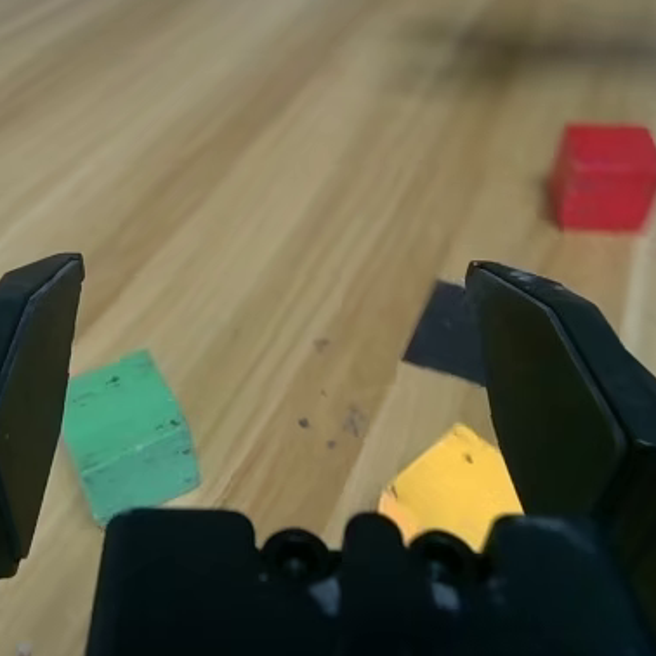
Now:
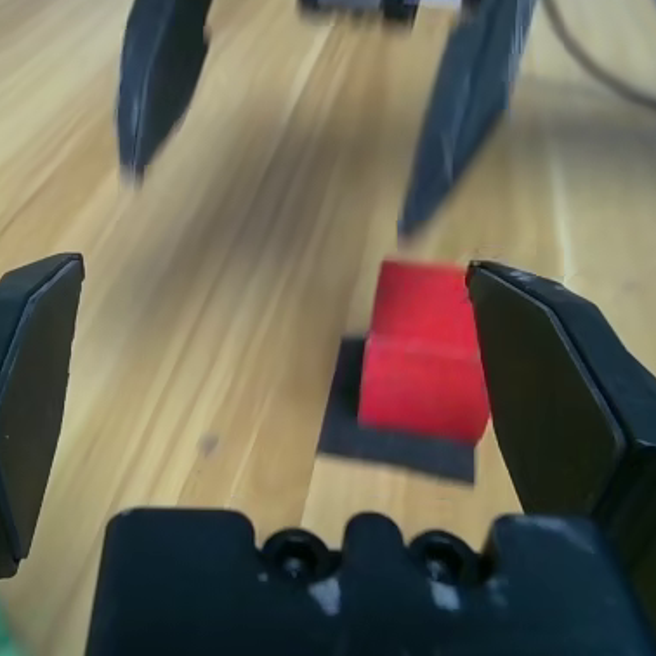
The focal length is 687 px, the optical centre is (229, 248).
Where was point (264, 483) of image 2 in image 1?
[360, 376]
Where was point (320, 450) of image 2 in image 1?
[404, 359]
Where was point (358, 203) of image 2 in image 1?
[468, 178]
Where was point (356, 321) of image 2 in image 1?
[450, 268]
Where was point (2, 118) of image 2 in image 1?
[176, 85]
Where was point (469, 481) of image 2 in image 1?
hidden
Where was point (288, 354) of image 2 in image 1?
[390, 289]
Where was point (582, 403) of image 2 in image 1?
on the gripper
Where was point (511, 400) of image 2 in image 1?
on the gripper
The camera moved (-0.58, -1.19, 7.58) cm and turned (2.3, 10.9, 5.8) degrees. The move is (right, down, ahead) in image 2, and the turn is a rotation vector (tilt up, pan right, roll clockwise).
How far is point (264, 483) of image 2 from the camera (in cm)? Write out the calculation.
Match in image 1: (360, 376)
Lens distortion: small
Corrected for the turn = (360, 376) rotated by (-2.3, -10.9, -5.8) degrees = (242, 395)
Shift in y = 395 - 483 = -88 px
Pixels from centre = 395 - 248 = 147 px
Depth = (focal length * move down - pixels from centre * move ahead) / shift = (687 * (-1.19) - 147 * 7.58) / (-88) = (-817.53 - 1114.26) / (-88) = -1931.79 / (-88) = 22.0 cm
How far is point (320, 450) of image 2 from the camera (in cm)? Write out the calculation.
Match in image 1: (404, 359)
Lens distortion: small
Corrected for the turn = (404, 359) rotated by (-2.3, -10.9, -5.8) degrees = (282, 372)
Shift in y = 372 - 450 = -78 px
Pixels from centre = 372 - 248 = 124 px
Depth = (focal length * move down - pixels from centre * move ahead) / shift = (687 * (-1.19) - 124 * 7.58) / (-78) = (-817.53 - 939.92) / (-78) = -1757.45 / (-78) = 22.5 cm
